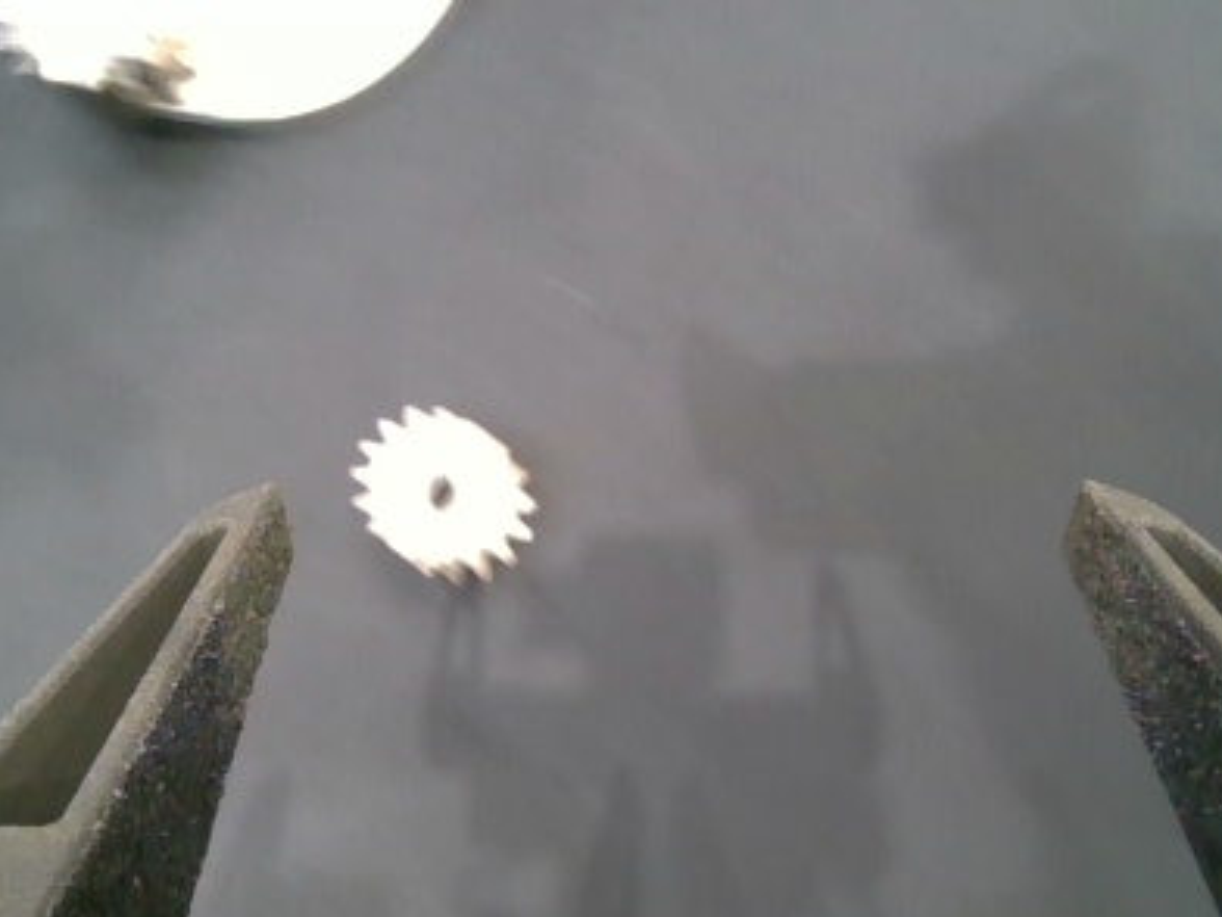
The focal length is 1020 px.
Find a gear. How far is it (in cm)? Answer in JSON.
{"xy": [441, 500], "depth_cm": 28.5}
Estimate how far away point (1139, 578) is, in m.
0.107
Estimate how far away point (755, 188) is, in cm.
29.5
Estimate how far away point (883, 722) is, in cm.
29.8
